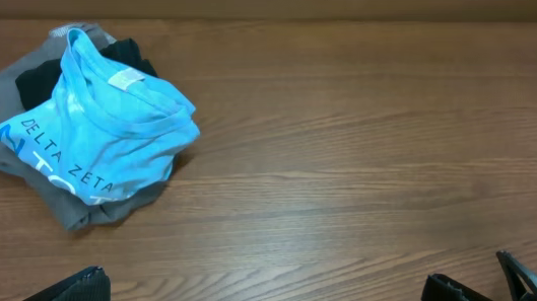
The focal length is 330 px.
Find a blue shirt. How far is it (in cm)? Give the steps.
Position in the image: (101, 138)
Endpoints: (57, 185), (142, 73)
Size in pixels = √((142 - 57)² + (185 - 73)²) = 141 px
Physical size ≈ 18.4 cm
Distance from the camera = focal length · physical size / size in pixels = 330 · 18.4 / 141 = 43.1 cm
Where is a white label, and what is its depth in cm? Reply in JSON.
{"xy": [128, 76], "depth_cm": 44.6}
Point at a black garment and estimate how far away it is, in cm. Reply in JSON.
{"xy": [36, 82], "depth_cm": 45.1}
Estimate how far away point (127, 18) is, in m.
0.691
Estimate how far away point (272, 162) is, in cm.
59.6
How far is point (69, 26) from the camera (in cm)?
49.8
